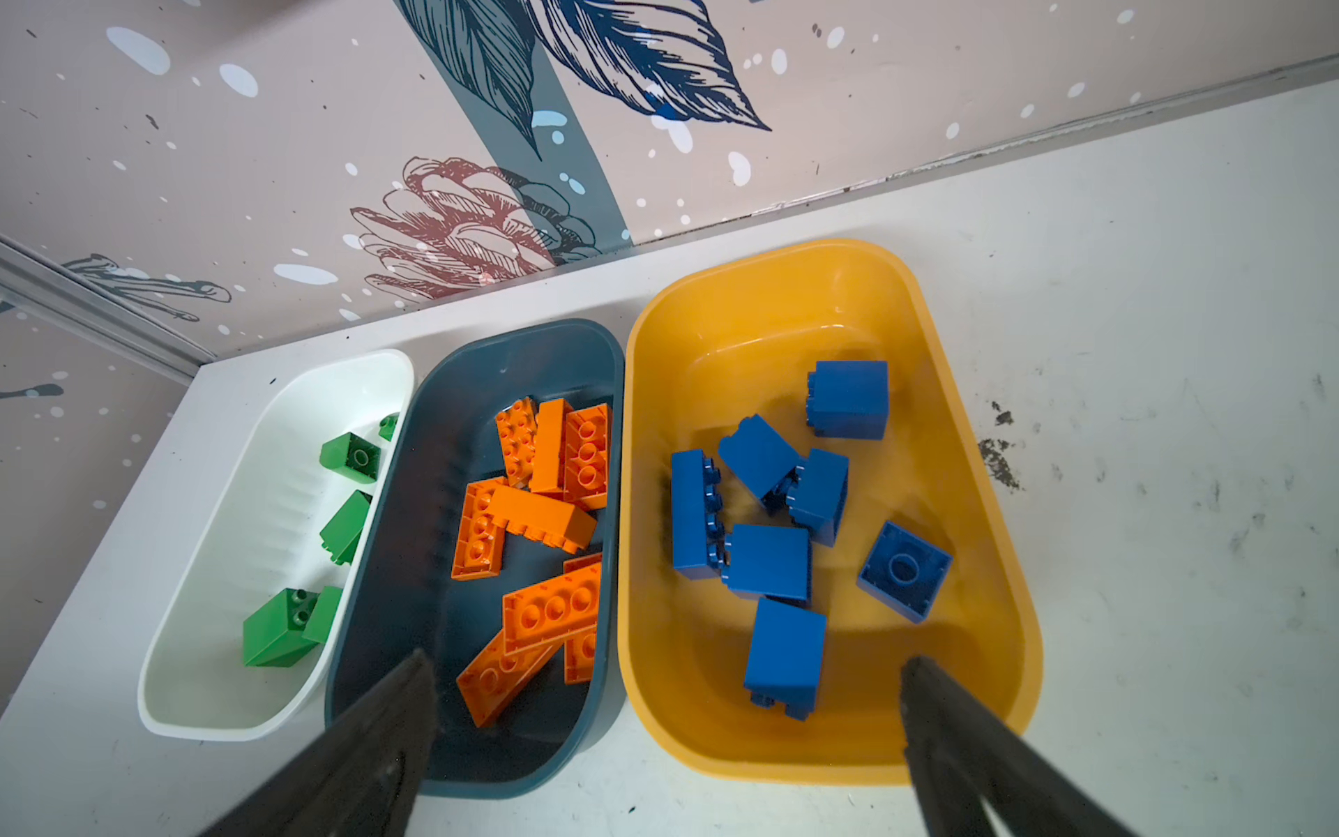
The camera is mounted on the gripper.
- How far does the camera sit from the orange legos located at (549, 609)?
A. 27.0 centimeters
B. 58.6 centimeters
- A
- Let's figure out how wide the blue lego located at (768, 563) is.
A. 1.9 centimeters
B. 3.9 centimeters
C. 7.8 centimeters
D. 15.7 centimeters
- B
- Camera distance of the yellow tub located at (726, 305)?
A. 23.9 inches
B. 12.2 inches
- B
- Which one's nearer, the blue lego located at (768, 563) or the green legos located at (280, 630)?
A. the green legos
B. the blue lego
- B
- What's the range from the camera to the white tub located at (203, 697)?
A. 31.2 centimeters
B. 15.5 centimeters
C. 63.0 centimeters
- A
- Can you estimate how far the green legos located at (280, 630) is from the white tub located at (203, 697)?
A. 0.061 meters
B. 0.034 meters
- A
